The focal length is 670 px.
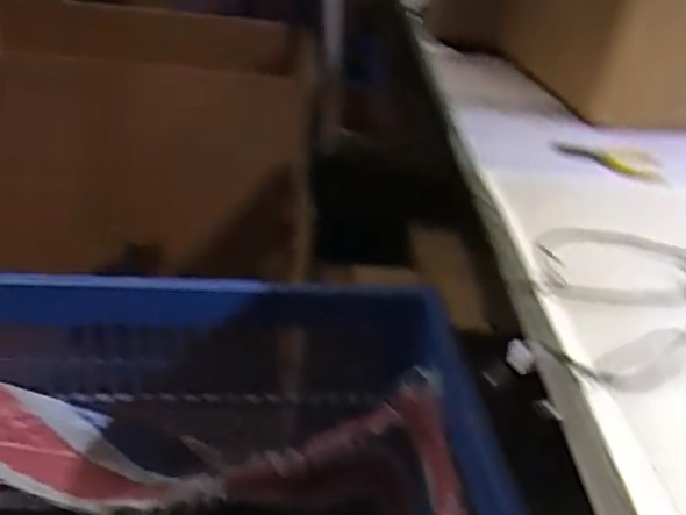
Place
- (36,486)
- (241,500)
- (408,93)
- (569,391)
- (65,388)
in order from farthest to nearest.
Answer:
(408,93), (241,500), (65,388), (36,486), (569,391)

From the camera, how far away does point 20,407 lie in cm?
91.3

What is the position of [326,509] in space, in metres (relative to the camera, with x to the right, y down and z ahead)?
(-0.027, 0.400, 1.072)

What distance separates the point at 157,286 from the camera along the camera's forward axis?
885 mm

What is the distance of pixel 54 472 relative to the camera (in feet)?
2.981

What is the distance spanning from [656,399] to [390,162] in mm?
1232

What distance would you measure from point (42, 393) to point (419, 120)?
0.963 meters

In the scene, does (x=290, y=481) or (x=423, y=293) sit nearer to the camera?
(x=423, y=293)

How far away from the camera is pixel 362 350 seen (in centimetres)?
95.4

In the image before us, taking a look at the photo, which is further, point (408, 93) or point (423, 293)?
point (408, 93)

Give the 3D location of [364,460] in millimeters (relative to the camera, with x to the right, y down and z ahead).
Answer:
(35, 331, 1097)

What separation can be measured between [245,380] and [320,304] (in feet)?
0.564

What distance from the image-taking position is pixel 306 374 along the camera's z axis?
3.159ft

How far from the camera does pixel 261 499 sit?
3.467 feet

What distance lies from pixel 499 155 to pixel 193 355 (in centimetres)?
49.2

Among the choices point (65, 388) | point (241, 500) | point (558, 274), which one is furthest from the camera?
point (241, 500)

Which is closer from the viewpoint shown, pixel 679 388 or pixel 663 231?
pixel 679 388

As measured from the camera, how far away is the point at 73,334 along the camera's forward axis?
89.8cm

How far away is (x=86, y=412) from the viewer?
94.6cm

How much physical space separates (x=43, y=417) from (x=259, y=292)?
0.345 meters

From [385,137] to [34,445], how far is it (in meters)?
0.964

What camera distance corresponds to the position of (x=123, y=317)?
2.955ft

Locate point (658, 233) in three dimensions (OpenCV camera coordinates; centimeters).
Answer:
(28.7, -2.2, 61.1)
